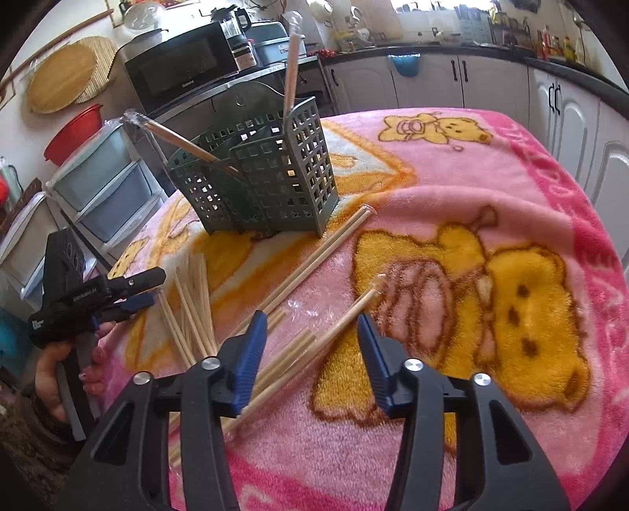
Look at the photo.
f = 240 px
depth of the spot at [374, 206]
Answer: 24cm.
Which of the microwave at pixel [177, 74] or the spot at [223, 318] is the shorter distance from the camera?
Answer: The spot at [223, 318].
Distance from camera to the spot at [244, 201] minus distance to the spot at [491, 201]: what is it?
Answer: 7cm.
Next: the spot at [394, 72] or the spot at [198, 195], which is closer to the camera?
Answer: The spot at [198, 195].
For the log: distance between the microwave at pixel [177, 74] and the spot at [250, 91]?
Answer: 73cm.
